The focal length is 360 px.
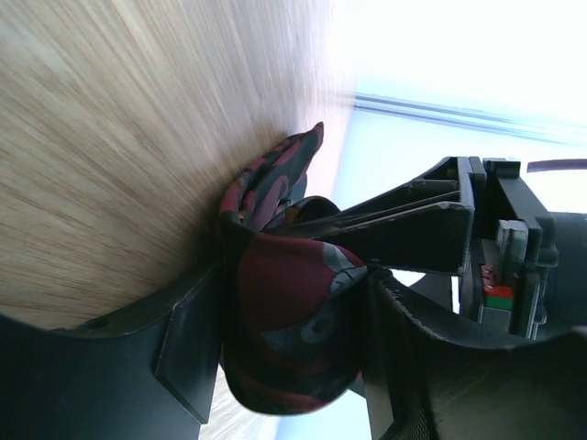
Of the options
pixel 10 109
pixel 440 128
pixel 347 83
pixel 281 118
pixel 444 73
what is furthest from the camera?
pixel 440 128

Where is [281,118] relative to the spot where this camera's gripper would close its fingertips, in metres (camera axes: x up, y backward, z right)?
(0.077, -0.060, -0.005)

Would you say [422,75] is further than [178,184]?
Yes

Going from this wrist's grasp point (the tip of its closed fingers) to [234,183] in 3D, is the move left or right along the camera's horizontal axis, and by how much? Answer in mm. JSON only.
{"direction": "left", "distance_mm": 21}

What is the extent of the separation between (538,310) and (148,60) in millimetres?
129

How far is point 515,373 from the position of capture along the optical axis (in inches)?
1.77

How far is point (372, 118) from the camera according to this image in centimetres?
81.9

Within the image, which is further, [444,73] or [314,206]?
[444,73]

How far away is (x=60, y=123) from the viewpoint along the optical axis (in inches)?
2.49

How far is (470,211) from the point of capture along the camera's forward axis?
102 mm

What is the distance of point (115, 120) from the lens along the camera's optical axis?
76 mm

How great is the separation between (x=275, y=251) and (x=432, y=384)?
0.204ft

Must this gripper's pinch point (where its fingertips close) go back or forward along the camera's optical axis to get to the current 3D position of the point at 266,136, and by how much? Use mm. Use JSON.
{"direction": "forward", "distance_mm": 40}

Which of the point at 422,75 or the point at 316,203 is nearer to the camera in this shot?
the point at 316,203

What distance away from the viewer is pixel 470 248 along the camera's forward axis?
13.2cm

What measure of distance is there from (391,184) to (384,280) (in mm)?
683

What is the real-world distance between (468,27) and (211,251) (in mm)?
647

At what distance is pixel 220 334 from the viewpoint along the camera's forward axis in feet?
0.414

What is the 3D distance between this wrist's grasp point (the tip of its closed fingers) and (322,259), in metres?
0.041

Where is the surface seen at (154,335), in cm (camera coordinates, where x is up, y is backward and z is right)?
(-2.2, -6.9, -2.7)

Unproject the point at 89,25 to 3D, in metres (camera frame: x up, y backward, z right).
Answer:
(0.035, -0.065, -0.037)

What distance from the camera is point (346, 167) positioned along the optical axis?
0.784 meters

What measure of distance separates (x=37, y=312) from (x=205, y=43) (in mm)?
84

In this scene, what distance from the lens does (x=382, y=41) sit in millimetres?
668

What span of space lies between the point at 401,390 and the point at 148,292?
7.4 cm

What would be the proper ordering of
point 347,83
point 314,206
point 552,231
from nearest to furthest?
point 552,231, point 314,206, point 347,83

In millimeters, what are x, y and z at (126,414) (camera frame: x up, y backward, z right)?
(-35, -63, -30)
